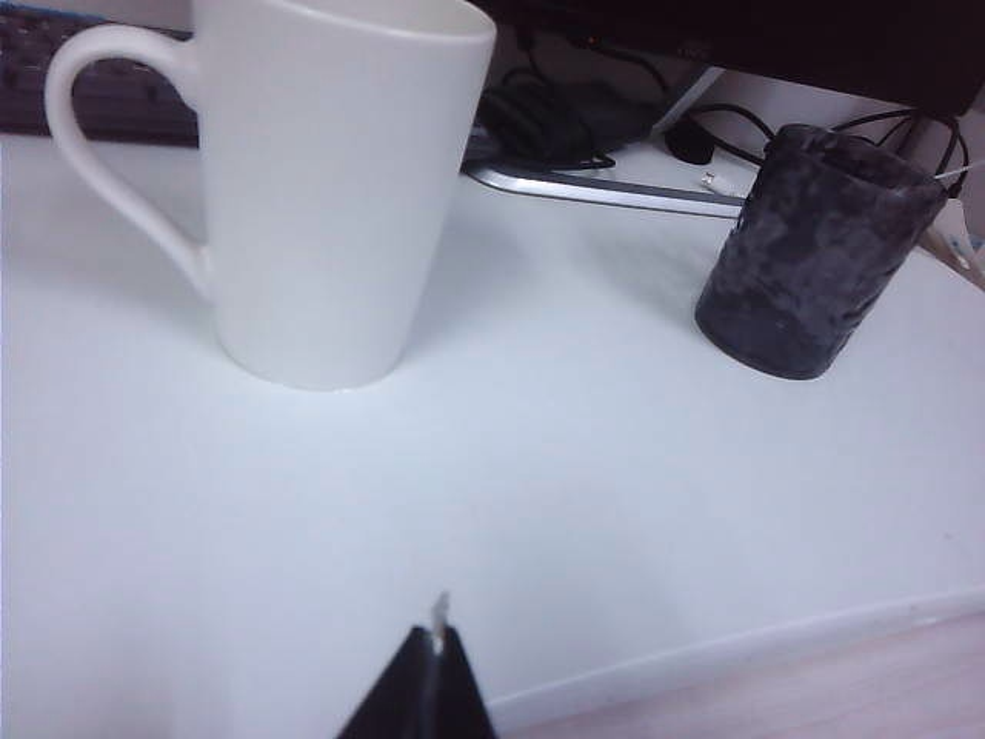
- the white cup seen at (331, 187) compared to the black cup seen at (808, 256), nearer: white cup
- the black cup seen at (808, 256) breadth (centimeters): 7.1
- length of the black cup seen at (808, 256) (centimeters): 11.6
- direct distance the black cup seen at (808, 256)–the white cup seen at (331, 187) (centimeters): 21.0
